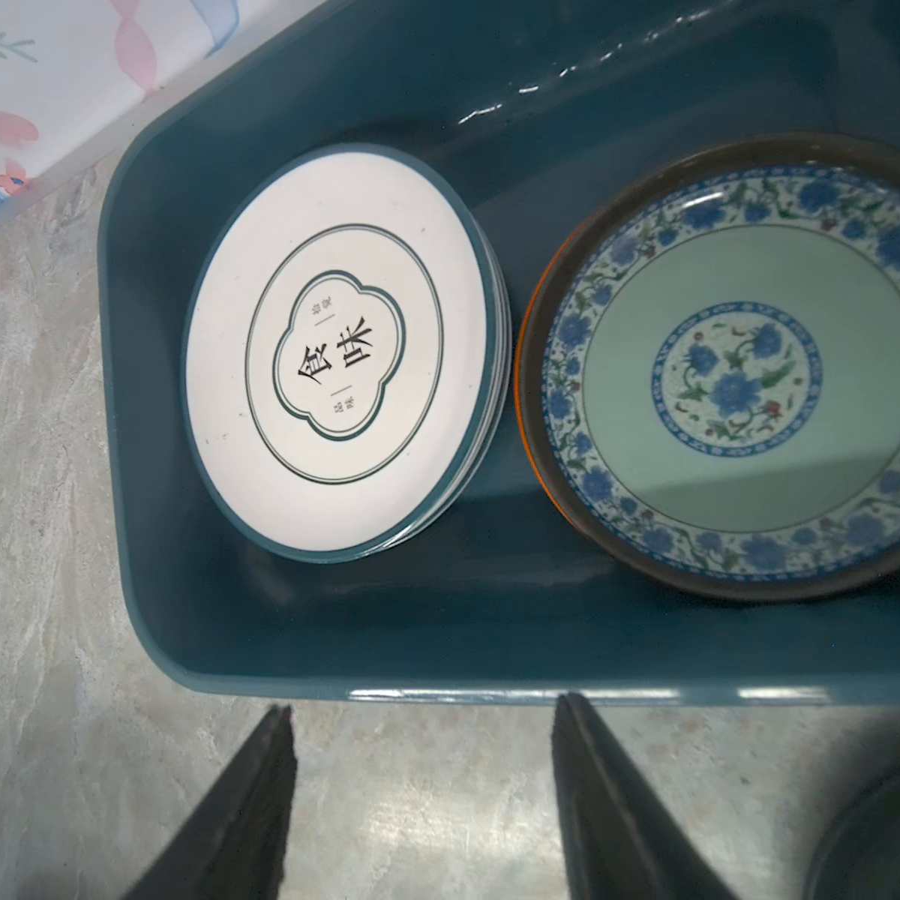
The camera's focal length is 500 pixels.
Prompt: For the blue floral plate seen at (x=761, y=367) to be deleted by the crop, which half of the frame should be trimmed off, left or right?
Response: Right

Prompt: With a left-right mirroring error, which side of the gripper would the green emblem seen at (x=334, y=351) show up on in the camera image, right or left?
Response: Right

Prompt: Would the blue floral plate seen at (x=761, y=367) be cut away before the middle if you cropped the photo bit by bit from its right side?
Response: Yes

